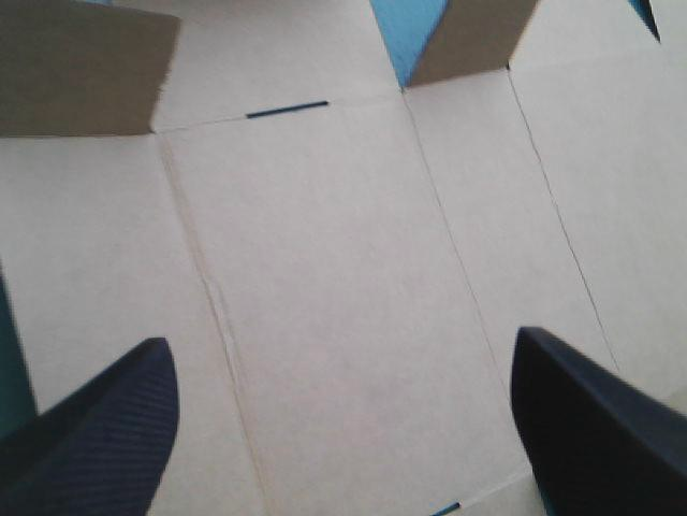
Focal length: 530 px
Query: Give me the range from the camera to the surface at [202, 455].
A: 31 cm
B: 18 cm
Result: A
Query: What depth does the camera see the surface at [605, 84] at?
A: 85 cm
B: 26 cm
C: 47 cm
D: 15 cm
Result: C
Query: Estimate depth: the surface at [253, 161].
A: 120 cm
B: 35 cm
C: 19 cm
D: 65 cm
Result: B
